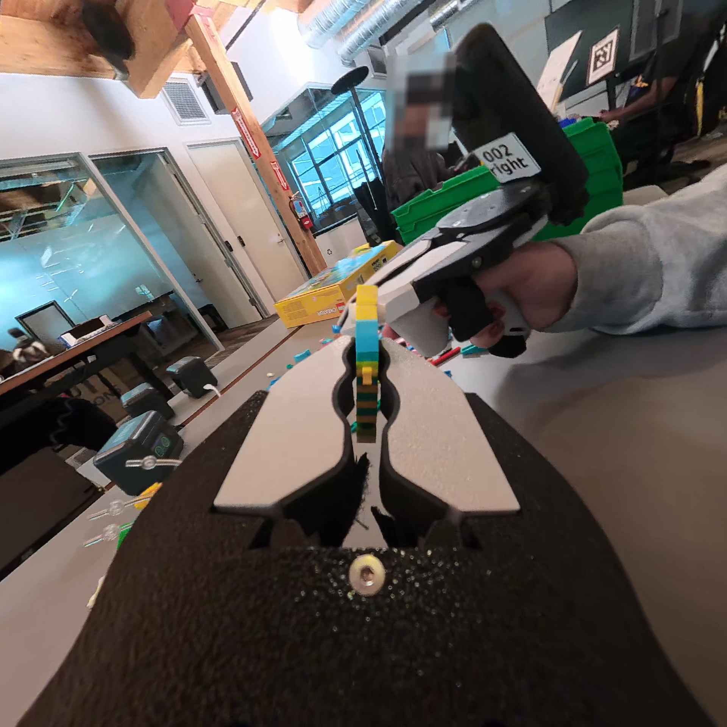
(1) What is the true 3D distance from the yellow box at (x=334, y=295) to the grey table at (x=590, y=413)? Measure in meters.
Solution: 0.5
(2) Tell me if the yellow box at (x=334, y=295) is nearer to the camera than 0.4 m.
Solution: no
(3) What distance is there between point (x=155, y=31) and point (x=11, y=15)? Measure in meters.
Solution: 1.1
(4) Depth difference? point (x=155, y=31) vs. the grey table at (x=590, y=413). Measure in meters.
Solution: 2.8
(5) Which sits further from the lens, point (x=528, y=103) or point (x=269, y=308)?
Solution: point (x=269, y=308)
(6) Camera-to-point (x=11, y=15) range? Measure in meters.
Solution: 2.7
